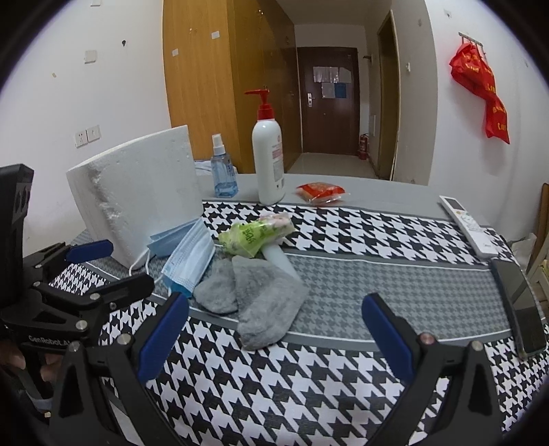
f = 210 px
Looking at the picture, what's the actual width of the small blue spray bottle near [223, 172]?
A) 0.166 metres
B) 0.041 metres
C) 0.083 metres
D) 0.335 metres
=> B
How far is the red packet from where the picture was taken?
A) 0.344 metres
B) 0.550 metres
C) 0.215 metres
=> A
